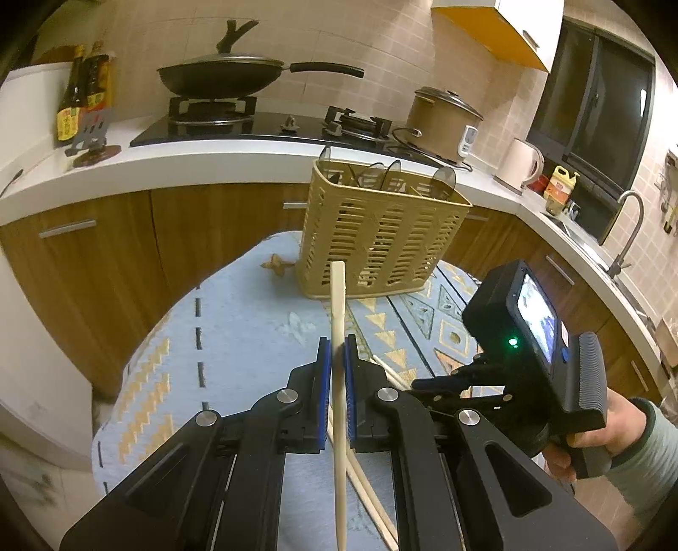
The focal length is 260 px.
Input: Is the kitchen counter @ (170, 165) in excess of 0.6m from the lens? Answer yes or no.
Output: no
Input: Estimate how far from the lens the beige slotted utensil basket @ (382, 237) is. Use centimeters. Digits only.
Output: 27.1
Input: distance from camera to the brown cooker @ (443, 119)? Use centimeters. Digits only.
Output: 70.9
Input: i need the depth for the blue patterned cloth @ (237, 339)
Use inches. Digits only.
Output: 9.7
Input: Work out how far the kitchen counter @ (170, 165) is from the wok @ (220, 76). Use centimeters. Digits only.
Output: 26.0
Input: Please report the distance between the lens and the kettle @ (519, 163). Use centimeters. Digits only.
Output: 84.9
